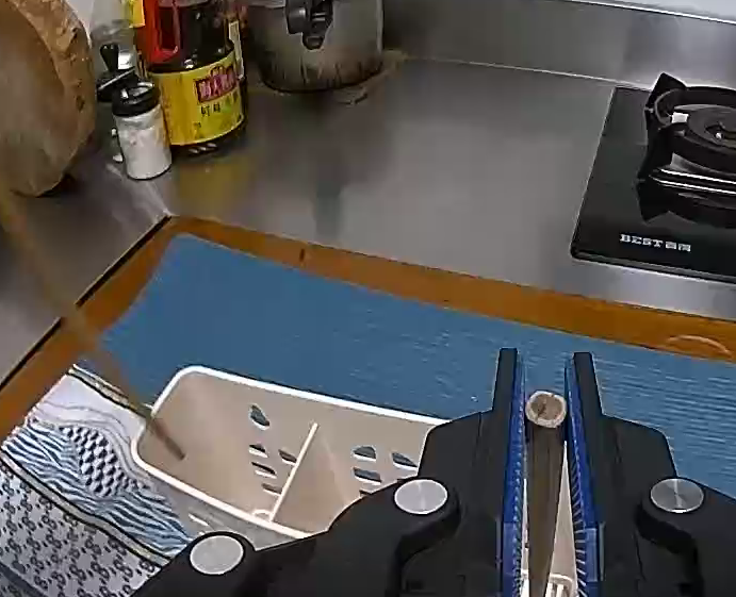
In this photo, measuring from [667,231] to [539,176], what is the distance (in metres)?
0.165

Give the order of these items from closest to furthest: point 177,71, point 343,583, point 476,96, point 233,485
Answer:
point 343,583 → point 233,485 → point 177,71 → point 476,96

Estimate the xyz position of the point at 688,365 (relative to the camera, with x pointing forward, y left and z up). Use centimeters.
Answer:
(41.8, -22.0, -5.2)

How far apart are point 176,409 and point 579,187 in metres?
0.532

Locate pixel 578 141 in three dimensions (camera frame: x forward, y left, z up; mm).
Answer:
(765, -259, 195)

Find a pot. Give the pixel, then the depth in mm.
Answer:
(319,14), 752 mm

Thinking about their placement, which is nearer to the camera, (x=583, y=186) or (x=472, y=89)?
(x=583, y=186)

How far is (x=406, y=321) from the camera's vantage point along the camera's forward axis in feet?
1.650

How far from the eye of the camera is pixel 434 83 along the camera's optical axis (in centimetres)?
92.5

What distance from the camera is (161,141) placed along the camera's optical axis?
0.771 meters

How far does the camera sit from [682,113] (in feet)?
2.284

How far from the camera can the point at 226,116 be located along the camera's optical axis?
0.800 meters

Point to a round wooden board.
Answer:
(0, 69)

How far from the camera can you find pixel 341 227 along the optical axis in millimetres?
668

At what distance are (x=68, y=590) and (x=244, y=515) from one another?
0.725ft

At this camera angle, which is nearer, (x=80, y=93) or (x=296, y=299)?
(x=296, y=299)

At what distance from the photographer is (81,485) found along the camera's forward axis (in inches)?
16.67

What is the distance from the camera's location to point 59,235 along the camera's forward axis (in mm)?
706

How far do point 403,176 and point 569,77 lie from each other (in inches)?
14.62

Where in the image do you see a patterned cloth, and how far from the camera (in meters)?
(38, 558), 0.380 meters
